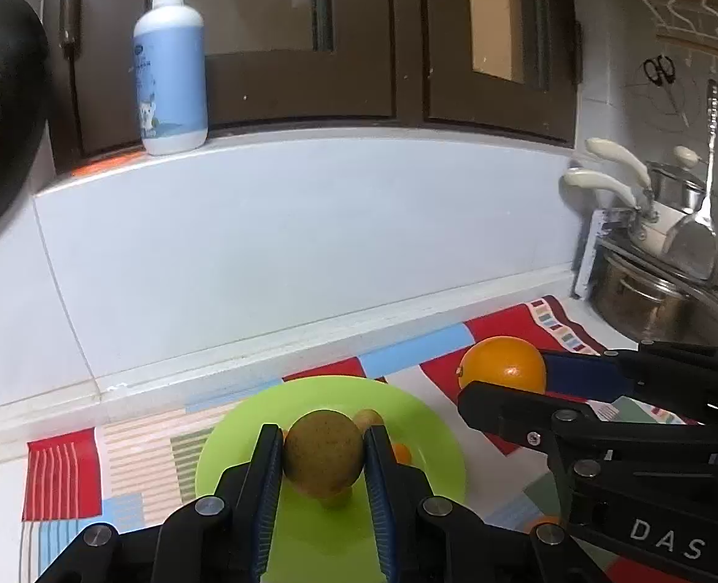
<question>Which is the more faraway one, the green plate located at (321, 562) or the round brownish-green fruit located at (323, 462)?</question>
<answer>The green plate sits farther back.</answer>
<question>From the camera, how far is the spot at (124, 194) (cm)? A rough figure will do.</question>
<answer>Roughly 25cm from the viewpoint.</answer>
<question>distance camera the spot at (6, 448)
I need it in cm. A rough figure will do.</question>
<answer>The depth is 24cm.</answer>
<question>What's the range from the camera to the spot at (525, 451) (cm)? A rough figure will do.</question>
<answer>It's 31cm away.</answer>
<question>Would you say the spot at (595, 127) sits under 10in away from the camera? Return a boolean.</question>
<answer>False</answer>
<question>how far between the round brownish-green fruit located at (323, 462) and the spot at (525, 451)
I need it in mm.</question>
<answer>Around 284mm, point to point.</answer>
